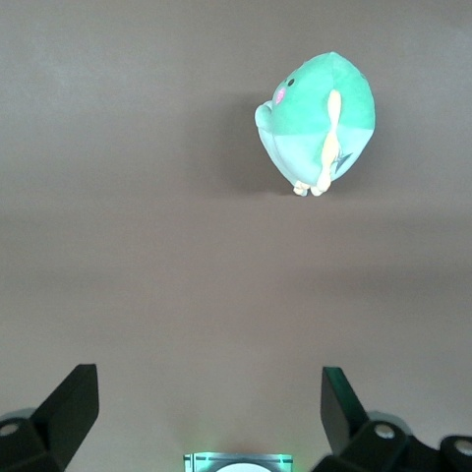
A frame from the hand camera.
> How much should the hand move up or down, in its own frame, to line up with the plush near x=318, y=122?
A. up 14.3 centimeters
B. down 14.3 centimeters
A.
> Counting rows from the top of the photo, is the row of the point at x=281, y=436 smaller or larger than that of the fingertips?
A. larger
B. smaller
A.
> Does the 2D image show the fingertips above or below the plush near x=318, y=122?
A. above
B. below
B.
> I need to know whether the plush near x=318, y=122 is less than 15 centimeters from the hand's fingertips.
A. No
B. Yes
A.
